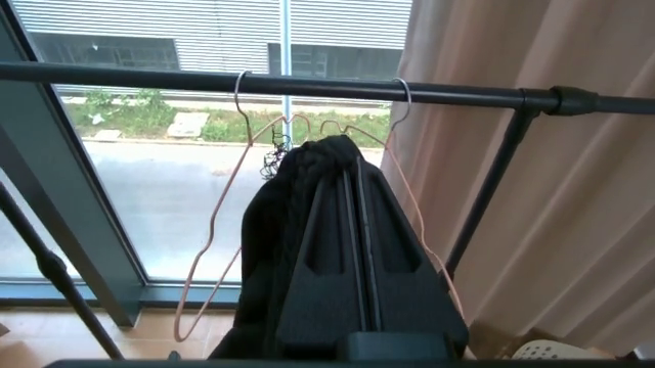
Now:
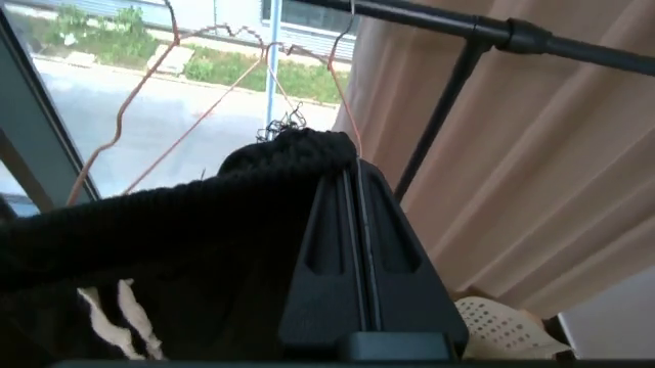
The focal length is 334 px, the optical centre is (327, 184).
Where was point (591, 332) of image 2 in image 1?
out of view
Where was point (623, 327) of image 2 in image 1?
out of view
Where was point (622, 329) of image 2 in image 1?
out of view
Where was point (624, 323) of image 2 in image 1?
out of view
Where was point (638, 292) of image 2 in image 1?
out of view
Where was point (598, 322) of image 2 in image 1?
out of view
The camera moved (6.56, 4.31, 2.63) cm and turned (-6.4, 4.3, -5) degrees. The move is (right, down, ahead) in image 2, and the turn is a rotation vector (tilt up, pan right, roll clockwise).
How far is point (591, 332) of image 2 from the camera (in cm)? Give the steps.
Same point in image 1: out of view, so can't triangulate
Estimated depth ≈ 127.3 cm
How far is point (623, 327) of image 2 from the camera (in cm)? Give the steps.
Same point in image 1: out of view, so can't triangulate
Estimated depth ≈ 116.5 cm
